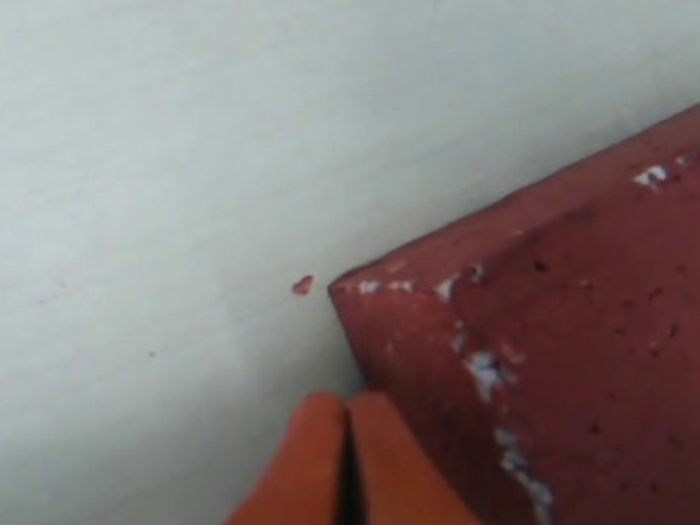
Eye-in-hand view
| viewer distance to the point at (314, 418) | 106 millimetres |
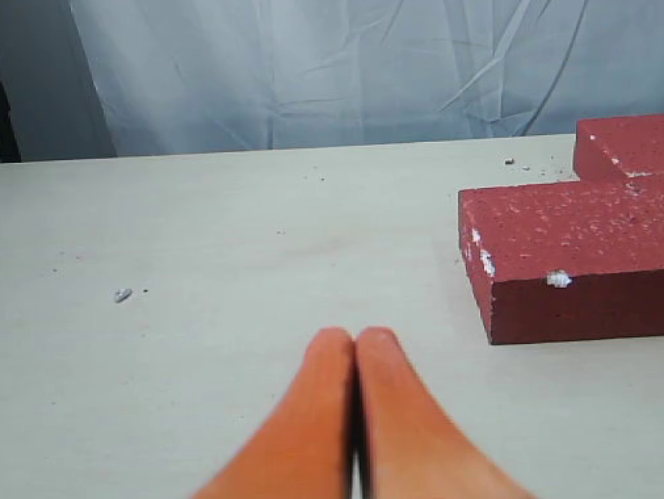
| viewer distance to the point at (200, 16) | 703 millimetres |
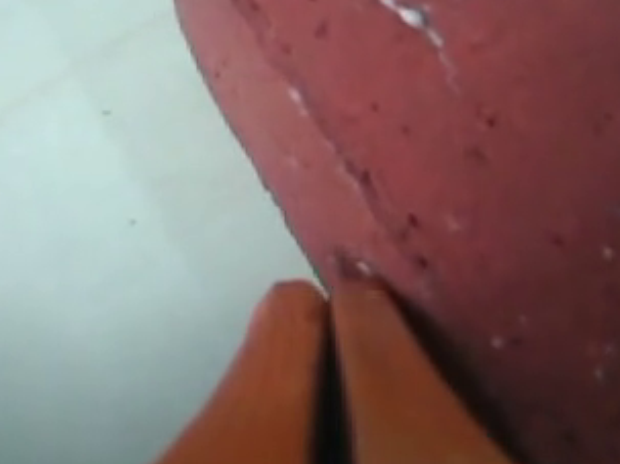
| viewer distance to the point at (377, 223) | 105 millimetres |
